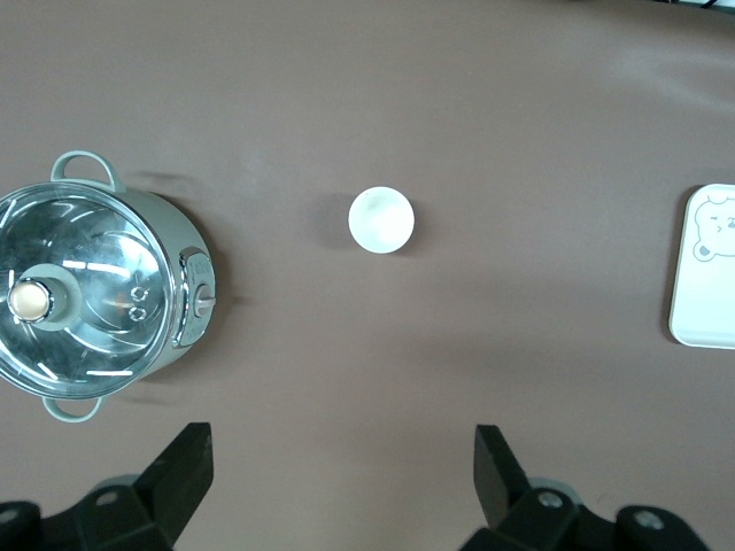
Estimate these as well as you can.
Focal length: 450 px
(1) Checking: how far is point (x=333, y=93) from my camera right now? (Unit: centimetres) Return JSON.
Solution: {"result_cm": 59}
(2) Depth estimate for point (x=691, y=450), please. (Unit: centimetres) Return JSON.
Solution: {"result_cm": 64}
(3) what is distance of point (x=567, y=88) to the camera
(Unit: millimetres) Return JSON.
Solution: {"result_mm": 586}
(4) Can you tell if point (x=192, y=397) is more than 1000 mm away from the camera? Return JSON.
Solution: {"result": false}
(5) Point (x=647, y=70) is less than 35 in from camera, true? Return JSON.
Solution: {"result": true}
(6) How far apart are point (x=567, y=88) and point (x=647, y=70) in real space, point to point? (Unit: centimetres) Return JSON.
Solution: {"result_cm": 11}
